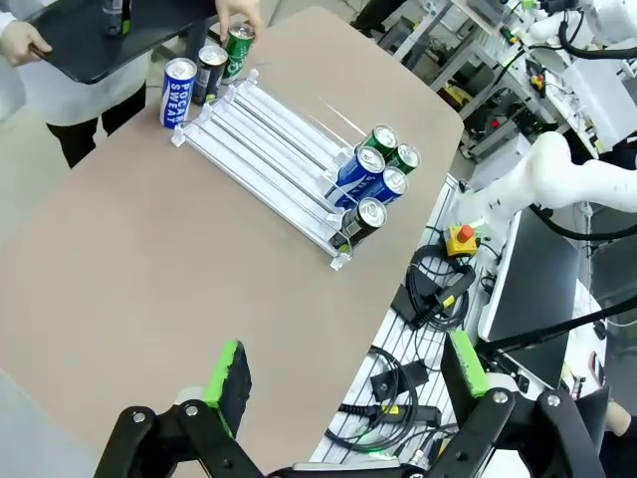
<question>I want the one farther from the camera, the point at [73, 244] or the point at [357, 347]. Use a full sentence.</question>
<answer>Comparing how far the point at [73, 244] and the point at [357, 347] are from the camera, the farther is the point at [357, 347].</answer>
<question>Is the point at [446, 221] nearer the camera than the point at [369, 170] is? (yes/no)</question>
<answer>No.</answer>
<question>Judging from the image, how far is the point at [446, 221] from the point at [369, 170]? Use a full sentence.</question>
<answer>A string stretched from the point at [446, 221] to the point at [369, 170] would measure 54.7 cm.</answer>
